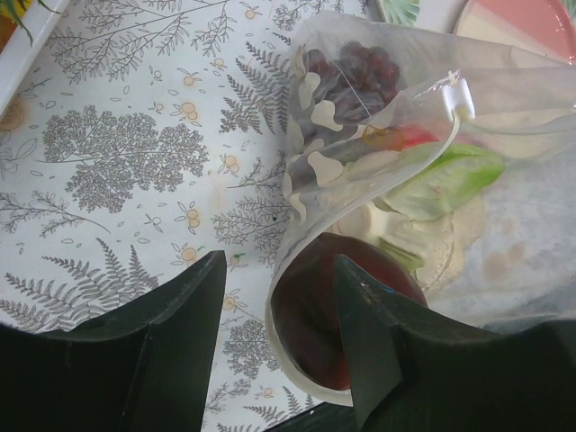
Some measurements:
the point at x=542, y=14 vs the point at x=350, y=352 depth delta: 12 in
the point at x=494, y=22 depth from viewpoint: 16 in
the point at x=469, y=224 z distance from camera: 8 in
the point at x=465, y=178 z distance from camera: 8 in
the point at x=542, y=14 distance from the point at x=494, y=22: 3 in
measured depth of the point at x=349, y=369: 4 in
distance between the point at x=465, y=178 and the point at x=209, y=388: 11 in
